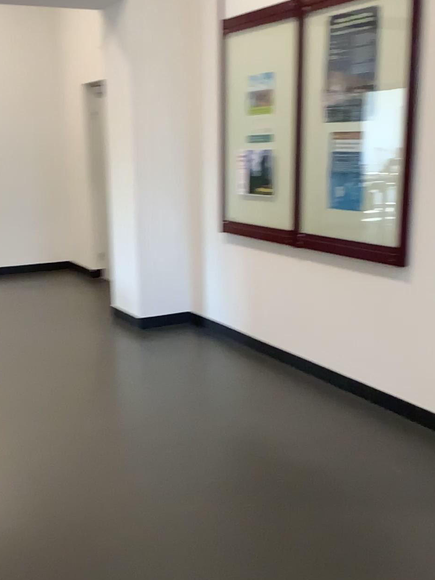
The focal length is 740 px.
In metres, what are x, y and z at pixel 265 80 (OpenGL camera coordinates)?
(0.29, 1.29, -4.63)

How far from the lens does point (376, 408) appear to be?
159 inches

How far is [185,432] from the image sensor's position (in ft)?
12.2

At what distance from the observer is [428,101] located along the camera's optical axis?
352 cm

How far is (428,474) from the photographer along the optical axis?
3.23m

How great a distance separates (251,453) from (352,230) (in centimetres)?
139

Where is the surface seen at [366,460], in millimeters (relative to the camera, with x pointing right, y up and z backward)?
(680, -780, -3379)

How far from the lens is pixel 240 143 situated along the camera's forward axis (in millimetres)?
4929

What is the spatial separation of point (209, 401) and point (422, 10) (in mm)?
2264

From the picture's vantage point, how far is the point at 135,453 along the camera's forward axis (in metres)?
3.45

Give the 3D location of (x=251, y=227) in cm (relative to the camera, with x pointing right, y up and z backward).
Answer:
(22, 42, -492)

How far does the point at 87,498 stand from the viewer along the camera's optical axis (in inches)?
118

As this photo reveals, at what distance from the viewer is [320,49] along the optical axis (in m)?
4.15

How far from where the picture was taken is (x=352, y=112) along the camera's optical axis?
397 centimetres

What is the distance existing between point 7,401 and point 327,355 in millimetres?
1886
